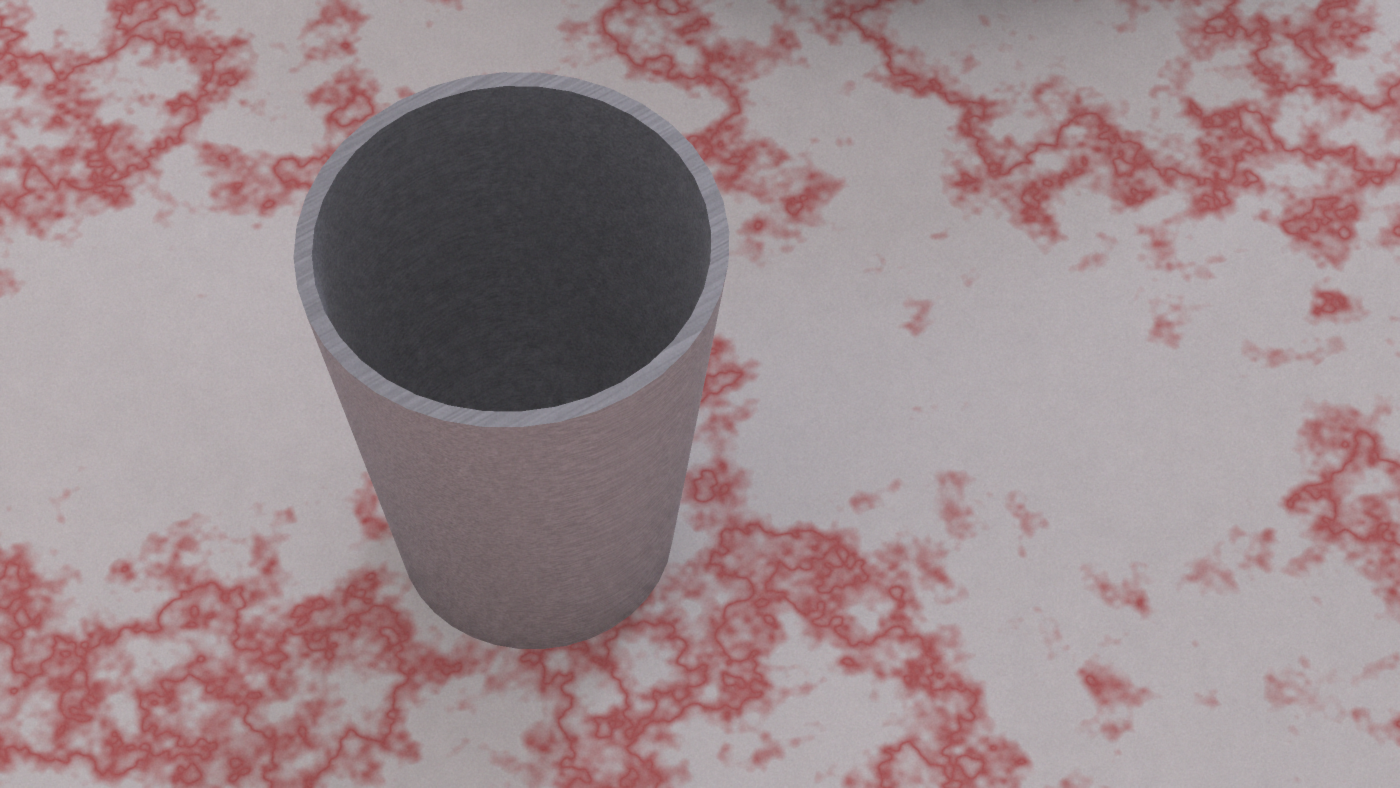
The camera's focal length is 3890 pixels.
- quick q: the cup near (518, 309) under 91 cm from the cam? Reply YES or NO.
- YES.
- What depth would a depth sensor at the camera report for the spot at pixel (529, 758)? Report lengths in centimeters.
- 69.4 cm.
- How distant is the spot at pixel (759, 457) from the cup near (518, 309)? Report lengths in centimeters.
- 5.7 cm.
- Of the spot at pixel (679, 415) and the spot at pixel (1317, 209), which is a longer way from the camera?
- The spot at pixel (1317, 209).
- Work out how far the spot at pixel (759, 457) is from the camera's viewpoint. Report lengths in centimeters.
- 72.8 cm.
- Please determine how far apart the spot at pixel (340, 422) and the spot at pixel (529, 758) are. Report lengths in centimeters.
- 8.1 cm.
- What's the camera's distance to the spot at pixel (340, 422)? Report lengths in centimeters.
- 73.3 cm.
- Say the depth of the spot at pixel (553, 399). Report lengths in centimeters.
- 72.4 cm.
